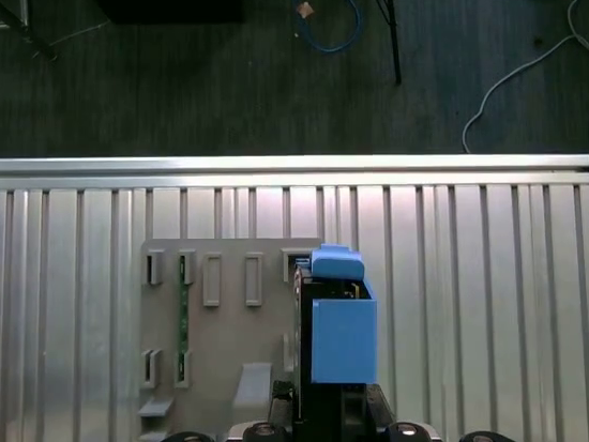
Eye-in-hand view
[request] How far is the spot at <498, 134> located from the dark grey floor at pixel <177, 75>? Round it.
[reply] 105 cm
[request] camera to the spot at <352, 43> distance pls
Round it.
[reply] 135 cm
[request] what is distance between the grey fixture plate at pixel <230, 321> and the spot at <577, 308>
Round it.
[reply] 41 cm
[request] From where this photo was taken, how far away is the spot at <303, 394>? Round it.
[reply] 13 cm
